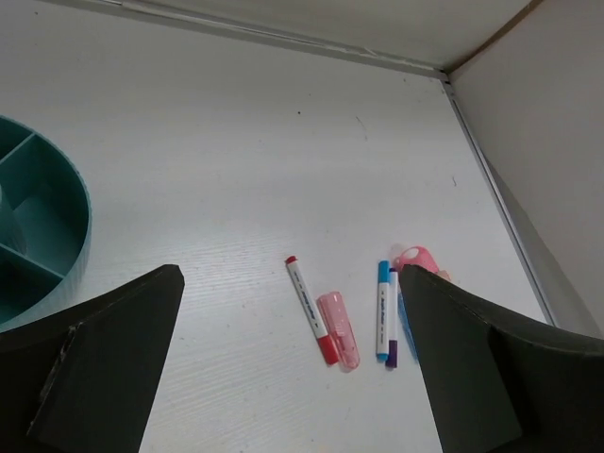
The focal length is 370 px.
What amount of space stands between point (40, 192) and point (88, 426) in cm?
27.3

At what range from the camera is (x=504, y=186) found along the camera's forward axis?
720 mm

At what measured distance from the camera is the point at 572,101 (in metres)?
0.628

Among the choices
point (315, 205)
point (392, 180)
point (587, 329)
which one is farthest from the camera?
point (587, 329)

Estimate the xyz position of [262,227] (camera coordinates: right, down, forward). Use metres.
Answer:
(-0.047, -0.004, 0.413)

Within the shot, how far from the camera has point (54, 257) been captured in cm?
29.3

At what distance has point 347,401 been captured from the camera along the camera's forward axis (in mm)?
384

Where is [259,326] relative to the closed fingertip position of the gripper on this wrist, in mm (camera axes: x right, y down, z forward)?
(-40, 78, 219)

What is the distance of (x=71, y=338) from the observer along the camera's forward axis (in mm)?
80

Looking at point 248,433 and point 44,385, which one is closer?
point 44,385

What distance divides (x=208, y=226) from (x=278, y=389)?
0.580 ft

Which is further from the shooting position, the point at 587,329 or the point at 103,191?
the point at 587,329

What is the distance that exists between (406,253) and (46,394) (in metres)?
0.455

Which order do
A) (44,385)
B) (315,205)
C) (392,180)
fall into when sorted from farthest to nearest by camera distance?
1. (392,180)
2. (315,205)
3. (44,385)

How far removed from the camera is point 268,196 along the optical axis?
0.431 meters

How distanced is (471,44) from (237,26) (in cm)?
49.0

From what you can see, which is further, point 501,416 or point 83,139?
point 83,139

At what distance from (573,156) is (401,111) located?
31.0 centimetres

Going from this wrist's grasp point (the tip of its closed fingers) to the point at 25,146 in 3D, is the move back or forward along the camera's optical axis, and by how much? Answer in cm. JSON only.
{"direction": "forward", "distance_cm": 9.0}

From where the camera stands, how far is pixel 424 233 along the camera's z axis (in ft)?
1.766

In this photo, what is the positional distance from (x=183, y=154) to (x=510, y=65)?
65.3 cm

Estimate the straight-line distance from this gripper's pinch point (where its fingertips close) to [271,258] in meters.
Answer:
0.256

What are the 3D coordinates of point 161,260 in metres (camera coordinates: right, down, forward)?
(-0.134, 0.027, 0.347)

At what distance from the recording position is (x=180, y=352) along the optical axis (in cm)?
32.5

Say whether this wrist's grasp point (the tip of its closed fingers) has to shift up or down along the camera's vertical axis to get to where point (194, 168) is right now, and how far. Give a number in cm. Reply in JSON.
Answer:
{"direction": "up", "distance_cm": 8.5}

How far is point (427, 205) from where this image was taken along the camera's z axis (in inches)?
22.28

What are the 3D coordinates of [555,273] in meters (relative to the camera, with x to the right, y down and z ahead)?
(0.458, 0.075, 0.667)
